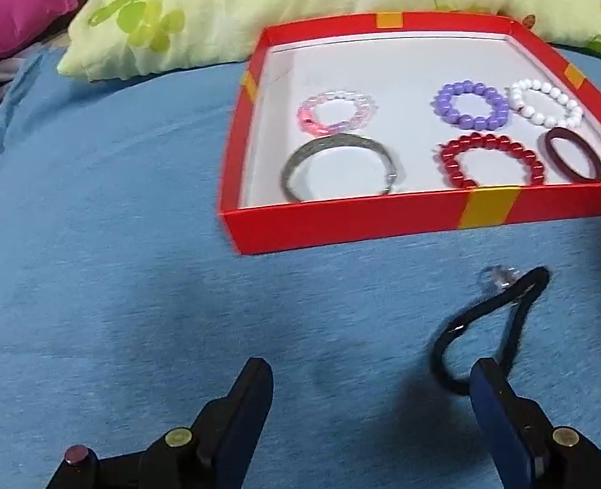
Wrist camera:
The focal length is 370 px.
<question>How far apart are the point at (403, 44) and the point at (540, 137) in real space, point to point? Round it.</question>
<answer>0.17 metres</answer>
<question>depth of the red box at (489, 212)
Round it.</question>
<answer>0.16 metres</answer>
<question>Please tell me the depth of the point at (428, 269) as seen from the camera. Round it.</question>
<answer>0.16 metres</answer>
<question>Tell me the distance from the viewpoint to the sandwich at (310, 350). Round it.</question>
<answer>I don't see the sandwich anywhere in the frame.</answer>
